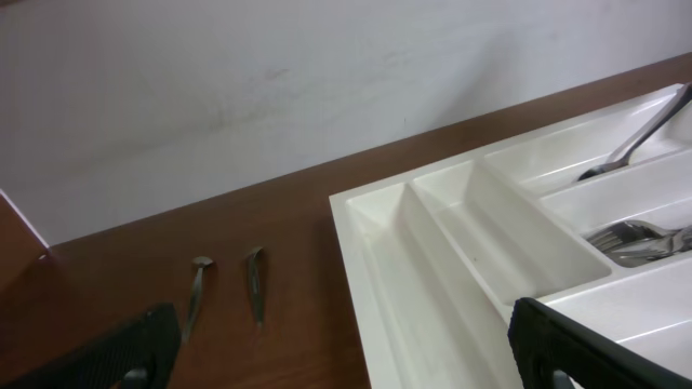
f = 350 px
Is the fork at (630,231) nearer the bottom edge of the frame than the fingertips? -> no
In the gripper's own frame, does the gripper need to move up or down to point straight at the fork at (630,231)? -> down
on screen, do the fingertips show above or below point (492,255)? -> below
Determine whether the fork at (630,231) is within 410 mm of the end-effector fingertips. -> yes
